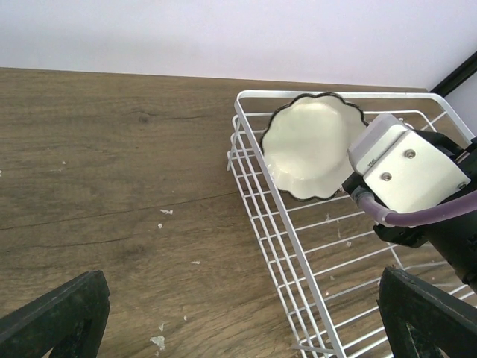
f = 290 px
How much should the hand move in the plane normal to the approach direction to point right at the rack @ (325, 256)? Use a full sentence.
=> The in-plane displacement from the gripper axis to the rack @ (325, 256) amounts to 11 cm to the right and 19 cm down.
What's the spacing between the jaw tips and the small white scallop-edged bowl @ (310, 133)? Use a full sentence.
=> The small white scallop-edged bowl @ (310, 133) lies roughly 32 cm from the fingertips.
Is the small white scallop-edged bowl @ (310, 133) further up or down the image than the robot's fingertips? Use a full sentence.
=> In the image, the small white scallop-edged bowl @ (310, 133) appears further up.
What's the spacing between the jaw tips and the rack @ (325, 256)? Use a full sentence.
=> The rack @ (325, 256) lies roughly 33 cm from the fingertips.
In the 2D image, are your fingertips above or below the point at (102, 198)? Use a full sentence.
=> The fingertips appear below the point at (102, 198) in the 2D image.
